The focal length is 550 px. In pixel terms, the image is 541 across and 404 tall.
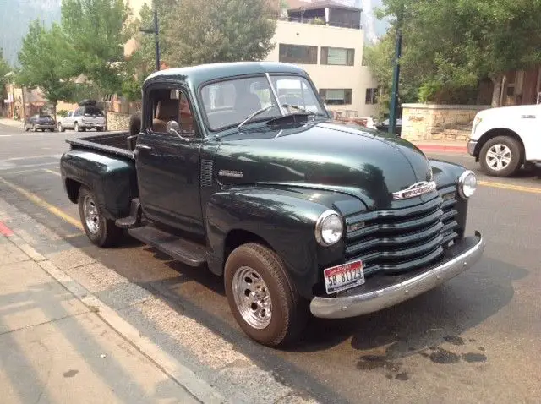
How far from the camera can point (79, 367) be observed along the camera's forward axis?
365 cm

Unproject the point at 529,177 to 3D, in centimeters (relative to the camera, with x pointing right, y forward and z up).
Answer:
(480, 1010, 45)

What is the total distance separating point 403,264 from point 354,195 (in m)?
0.59

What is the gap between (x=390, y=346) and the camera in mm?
3908

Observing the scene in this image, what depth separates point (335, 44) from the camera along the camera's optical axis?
4659cm

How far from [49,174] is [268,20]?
24.6m

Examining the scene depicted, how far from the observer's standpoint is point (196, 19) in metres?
32.3

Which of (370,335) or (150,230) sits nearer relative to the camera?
(370,335)

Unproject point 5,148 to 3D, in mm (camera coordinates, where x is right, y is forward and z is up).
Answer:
(-10281, 21172, 2082)

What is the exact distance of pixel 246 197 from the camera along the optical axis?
390 cm

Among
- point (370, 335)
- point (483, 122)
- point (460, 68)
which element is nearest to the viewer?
point (370, 335)

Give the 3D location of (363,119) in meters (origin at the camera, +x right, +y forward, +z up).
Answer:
(5.15, 30.08, 4.54)

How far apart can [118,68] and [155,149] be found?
39.1 metres

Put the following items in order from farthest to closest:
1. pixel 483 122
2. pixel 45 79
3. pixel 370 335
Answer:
pixel 45 79, pixel 483 122, pixel 370 335

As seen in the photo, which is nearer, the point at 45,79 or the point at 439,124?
the point at 439,124

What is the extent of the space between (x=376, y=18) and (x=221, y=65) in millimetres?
14466

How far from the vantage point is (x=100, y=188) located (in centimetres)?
601

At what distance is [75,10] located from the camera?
135 feet

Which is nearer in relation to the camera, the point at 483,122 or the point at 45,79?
the point at 483,122

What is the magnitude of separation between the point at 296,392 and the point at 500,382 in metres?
1.27

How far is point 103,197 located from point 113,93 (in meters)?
39.1

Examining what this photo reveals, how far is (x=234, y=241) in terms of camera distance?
4148 mm

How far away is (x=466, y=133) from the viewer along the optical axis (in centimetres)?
1778
